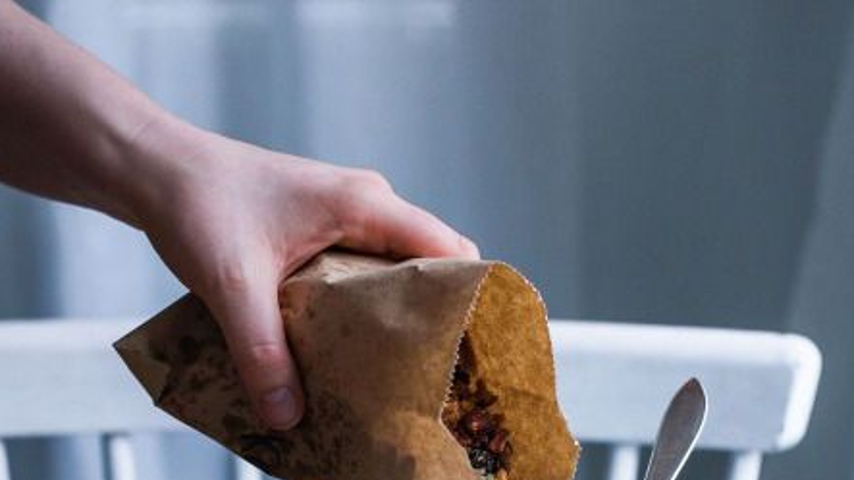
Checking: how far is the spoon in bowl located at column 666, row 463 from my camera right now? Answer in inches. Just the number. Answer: 47.8
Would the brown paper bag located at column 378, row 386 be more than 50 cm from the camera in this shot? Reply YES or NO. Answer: YES.
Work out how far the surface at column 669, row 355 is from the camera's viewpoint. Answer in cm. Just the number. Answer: 142.0
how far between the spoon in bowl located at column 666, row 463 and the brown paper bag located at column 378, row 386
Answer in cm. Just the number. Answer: 16.0
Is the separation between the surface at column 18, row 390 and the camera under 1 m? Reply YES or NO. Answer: NO.
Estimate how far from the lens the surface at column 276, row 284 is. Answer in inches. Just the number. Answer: 44.9
